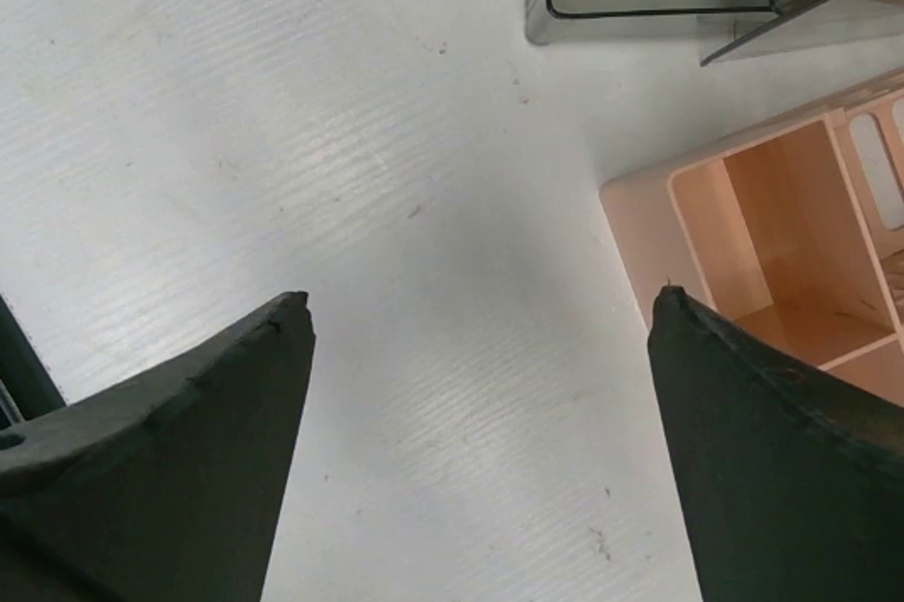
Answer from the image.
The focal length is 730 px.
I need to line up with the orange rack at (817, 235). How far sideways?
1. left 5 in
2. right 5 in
2. right 5 in
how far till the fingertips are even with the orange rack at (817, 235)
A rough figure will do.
4 in
